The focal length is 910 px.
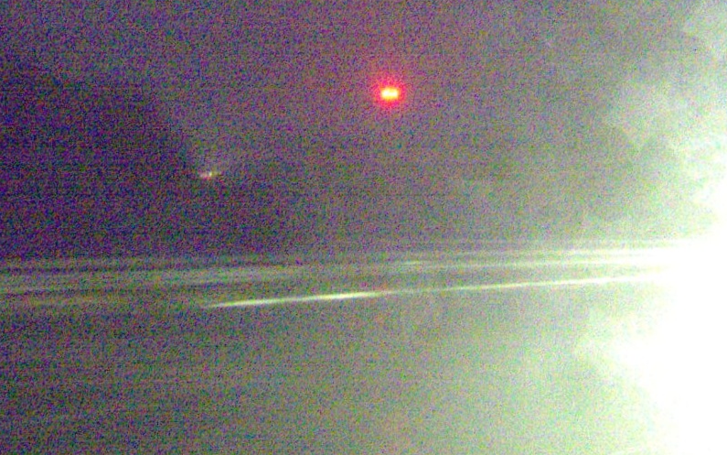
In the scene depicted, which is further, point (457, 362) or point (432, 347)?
point (432, 347)

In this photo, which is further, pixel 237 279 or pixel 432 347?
pixel 237 279

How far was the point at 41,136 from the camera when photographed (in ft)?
75.3

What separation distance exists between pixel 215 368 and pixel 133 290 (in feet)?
26.3

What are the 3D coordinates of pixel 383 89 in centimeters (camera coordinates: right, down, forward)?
(2, -17, 114)

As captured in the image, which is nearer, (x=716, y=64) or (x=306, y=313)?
(x=716, y=64)

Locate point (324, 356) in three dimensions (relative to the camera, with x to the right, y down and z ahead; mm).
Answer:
(-452, 1417, 10327)

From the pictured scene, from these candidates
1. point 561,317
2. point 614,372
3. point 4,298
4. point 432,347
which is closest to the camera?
point 614,372

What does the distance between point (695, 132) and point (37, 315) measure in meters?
38.3

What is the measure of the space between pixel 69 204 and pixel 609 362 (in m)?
16.6

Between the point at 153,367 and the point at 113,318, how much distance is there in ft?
16.5

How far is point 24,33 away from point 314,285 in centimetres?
868

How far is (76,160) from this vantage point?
2314 cm

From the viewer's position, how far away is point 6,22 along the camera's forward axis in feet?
67.0

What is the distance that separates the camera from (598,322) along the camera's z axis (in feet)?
49.2

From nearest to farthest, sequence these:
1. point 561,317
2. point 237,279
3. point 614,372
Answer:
point 614,372
point 561,317
point 237,279

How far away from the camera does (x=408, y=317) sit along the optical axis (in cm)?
1520

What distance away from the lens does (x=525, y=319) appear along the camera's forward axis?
50.2ft

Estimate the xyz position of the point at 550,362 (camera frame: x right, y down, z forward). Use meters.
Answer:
(2.08, 1.45, 10.30)

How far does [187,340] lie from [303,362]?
2414 mm

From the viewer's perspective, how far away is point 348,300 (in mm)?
18682

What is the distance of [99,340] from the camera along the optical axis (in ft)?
37.7

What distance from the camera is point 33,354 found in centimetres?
1009
